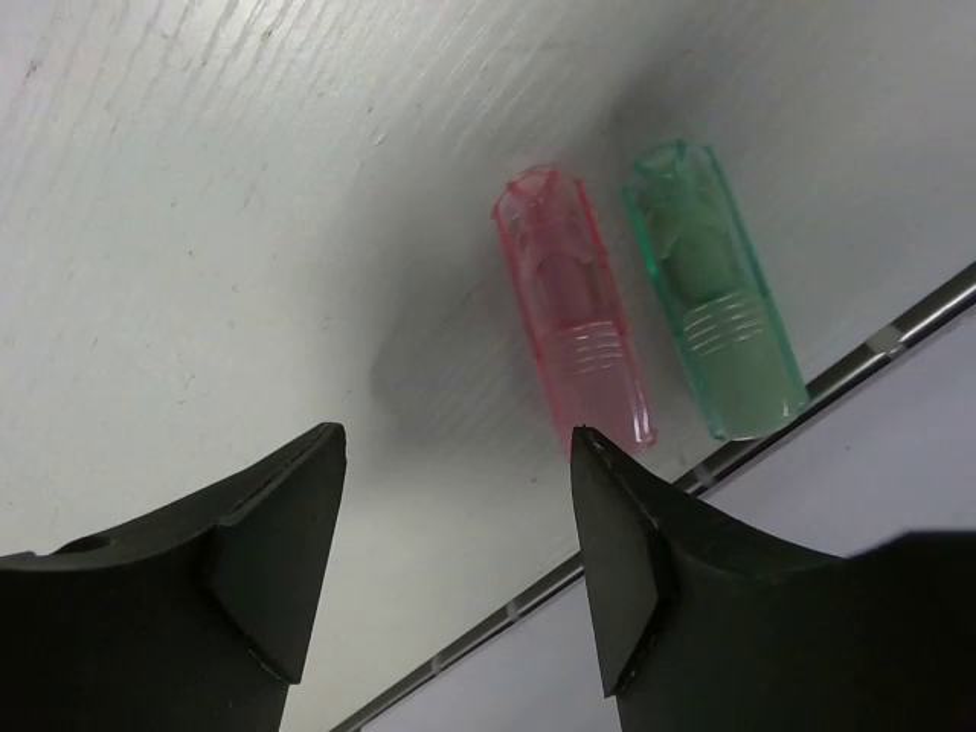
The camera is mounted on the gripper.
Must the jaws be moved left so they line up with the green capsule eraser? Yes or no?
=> no
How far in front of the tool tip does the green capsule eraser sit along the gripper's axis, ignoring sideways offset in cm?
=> 2.2
